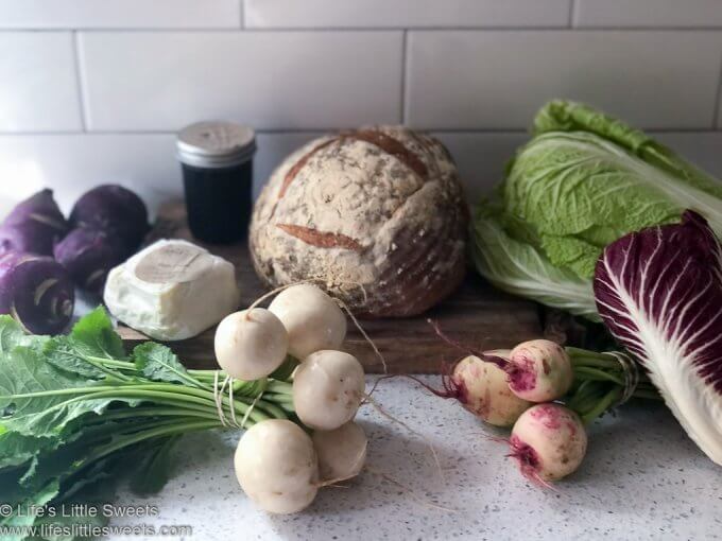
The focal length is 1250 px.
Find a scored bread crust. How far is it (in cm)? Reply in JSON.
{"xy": [364, 220], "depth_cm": 99.6}
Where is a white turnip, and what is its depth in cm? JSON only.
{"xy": [277, 467], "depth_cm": 84.3}
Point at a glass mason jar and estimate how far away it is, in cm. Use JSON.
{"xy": [218, 179], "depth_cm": 110.3}
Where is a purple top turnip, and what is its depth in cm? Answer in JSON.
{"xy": [529, 367], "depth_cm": 90.9}
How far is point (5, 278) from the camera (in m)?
1.000
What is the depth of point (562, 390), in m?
0.915
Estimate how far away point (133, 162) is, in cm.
119.0
